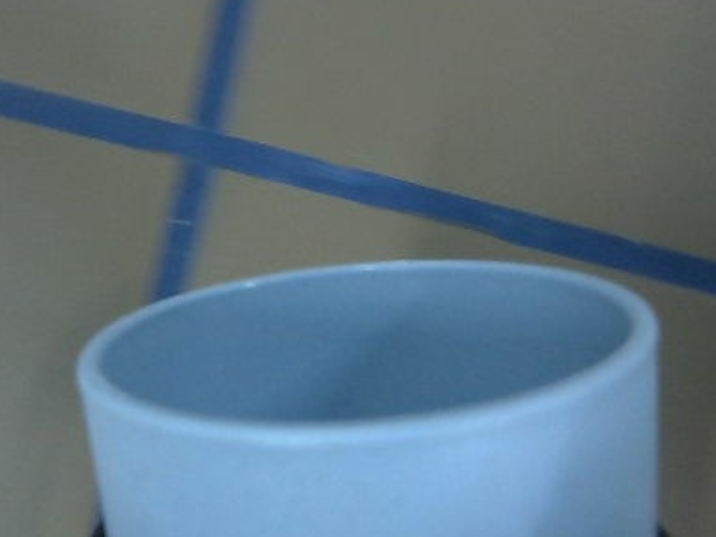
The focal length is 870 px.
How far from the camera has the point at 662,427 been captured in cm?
25.9

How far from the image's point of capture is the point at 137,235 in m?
0.239

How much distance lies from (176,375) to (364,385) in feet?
0.134

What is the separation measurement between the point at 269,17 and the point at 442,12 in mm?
51

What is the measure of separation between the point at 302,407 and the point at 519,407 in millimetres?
76

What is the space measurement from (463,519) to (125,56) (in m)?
0.177

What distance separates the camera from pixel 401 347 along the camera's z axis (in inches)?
7.60

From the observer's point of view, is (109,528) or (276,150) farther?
(276,150)

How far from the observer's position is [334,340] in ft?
0.623

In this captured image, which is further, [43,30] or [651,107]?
[651,107]

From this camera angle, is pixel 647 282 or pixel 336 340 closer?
pixel 336 340

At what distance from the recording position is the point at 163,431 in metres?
0.112

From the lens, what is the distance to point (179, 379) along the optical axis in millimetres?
180

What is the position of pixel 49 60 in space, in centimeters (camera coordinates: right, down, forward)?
(-8.7, -5.9, 23.7)

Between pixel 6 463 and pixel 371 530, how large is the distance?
0.162 metres

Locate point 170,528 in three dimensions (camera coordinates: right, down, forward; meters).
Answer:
(-0.024, 0.033, 0.110)

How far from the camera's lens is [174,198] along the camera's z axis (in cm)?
24.1

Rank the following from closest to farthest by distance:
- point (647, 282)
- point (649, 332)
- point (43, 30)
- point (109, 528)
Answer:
point (109, 528)
point (649, 332)
point (43, 30)
point (647, 282)

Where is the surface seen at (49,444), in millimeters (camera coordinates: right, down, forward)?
(-84, 48, 235)

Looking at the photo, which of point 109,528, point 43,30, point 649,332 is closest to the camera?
point 109,528

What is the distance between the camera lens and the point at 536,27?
258 mm

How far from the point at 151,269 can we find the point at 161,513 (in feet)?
0.447

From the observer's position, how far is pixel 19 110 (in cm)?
23.6
